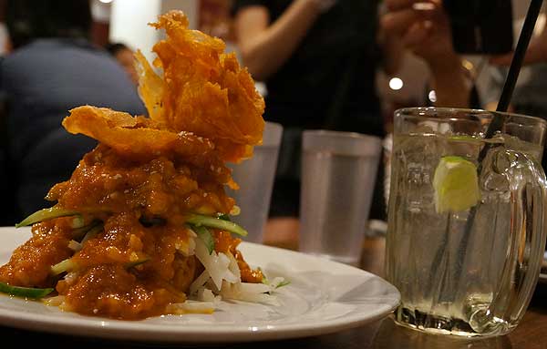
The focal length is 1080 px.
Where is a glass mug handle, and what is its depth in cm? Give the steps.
Position in the image: (519, 241)
Endpoints: (497, 331), (530, 156)
Size in pixels = √((530 − 497)² + (331 − 156)²) = 178 px
True size ≈ 11.5 cm
Depth = focal length × true size ÷ size in pixels = 1080 × 11.5 ÷ 178 = 69.8 cm
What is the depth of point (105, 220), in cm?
68.7
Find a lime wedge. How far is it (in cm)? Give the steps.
Position in the image: (455, 185)
Endpoints: (454, 211), (457, 157)
Size in pixels = √((457 − 454)² + (211 − 157)²) = 54 px
True size ≈ 3.5 cm
Depth = focal length × true size ÷ size in pixels = 1080 × 3.5 ÷ 54 = 70.0 cm
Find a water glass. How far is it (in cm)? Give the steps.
Position in the image: (336, 192)
Endpoints: (330, 258), (342, 132)
Size in pixels = √((342 − 330)² + (258 − 132)²) = 127 px
True size ≈ 11.6 cm
Depth = focal length × true size ÷ size in pixels = 1080 × 11.6 ÷ 127 = 98.6 cm
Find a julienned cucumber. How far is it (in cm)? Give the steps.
Position in the image: (49, 216)
Endpoints: (15, 224), (78, 213)
Size in pixels = √((78 − 15)² + (224 − 213)²) = 64 px
True size ≈ 4.1 cm
Depth = focal length × true size ÷ size in pixels = 1080 × 4.1 ÷ 64 = 69.2 cm
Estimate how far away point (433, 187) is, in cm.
71.5
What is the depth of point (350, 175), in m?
0.980
